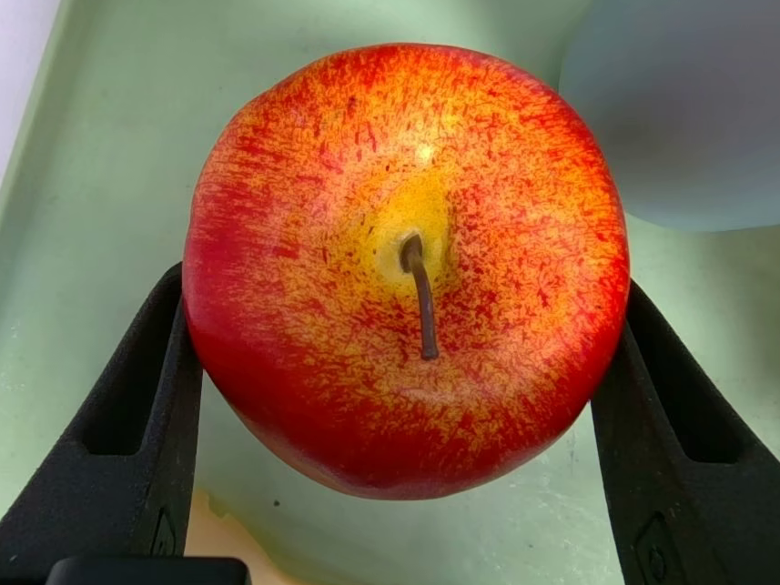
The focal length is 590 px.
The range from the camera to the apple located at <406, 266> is 0.08 m.
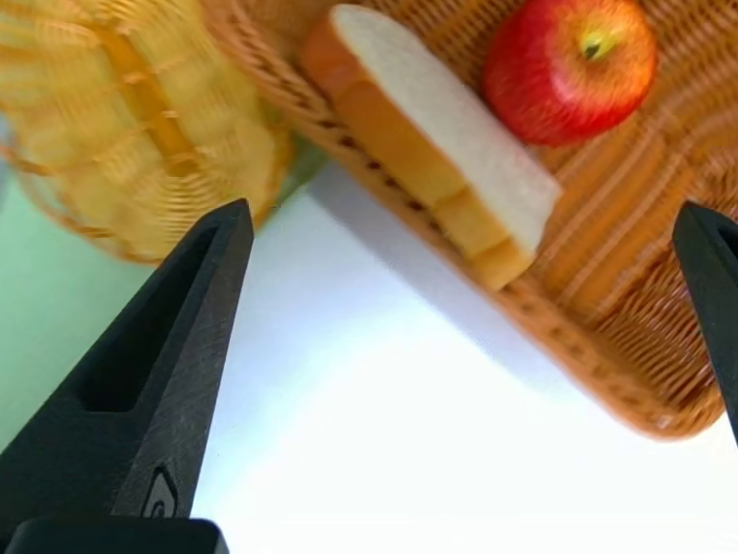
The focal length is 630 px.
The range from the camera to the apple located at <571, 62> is 0.28 m.
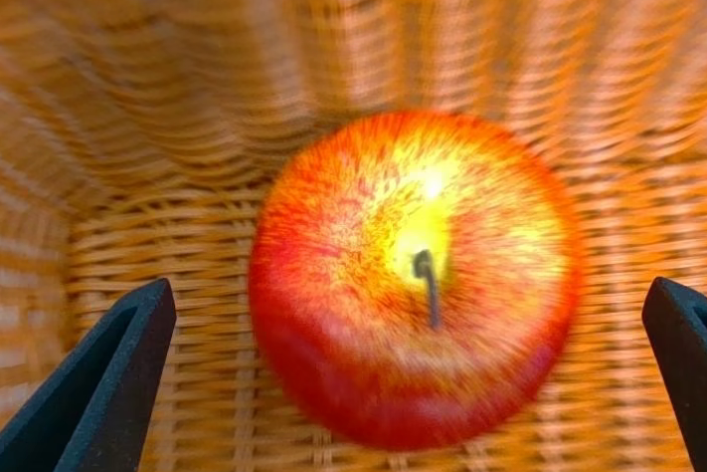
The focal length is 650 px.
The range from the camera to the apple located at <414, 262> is 0.13 m.
